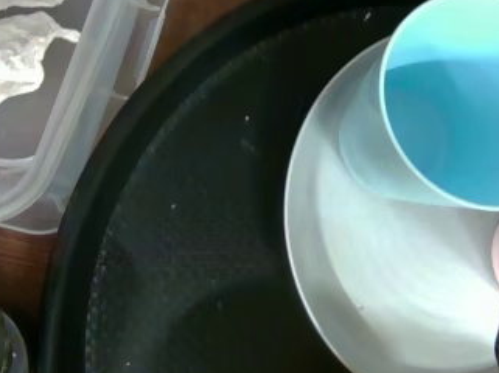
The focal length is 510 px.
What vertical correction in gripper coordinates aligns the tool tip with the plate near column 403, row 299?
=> Down 100 mm
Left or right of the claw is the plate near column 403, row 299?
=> Right
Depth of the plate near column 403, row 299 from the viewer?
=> 244 mm
